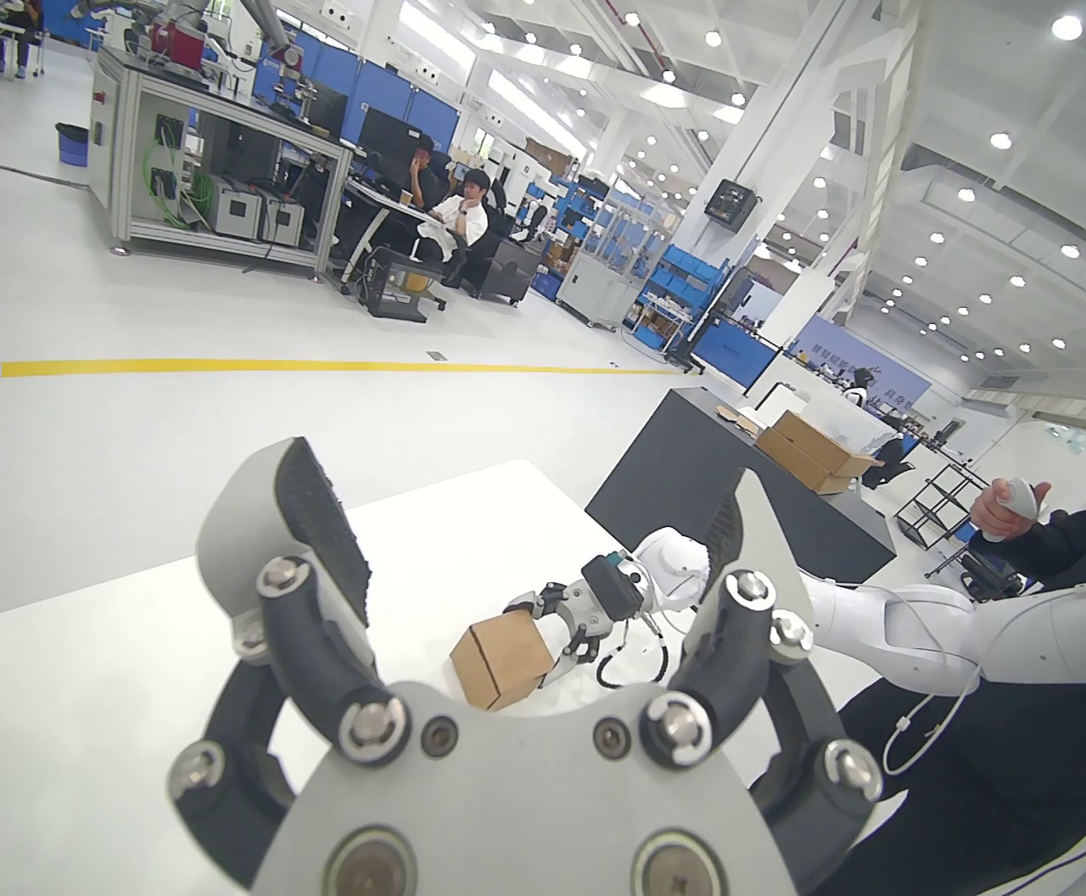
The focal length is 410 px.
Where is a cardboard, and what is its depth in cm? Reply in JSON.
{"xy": [503, 658], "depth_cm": 44.4}
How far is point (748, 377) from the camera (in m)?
5.95
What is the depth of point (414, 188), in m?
2.61
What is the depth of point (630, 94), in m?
6.03
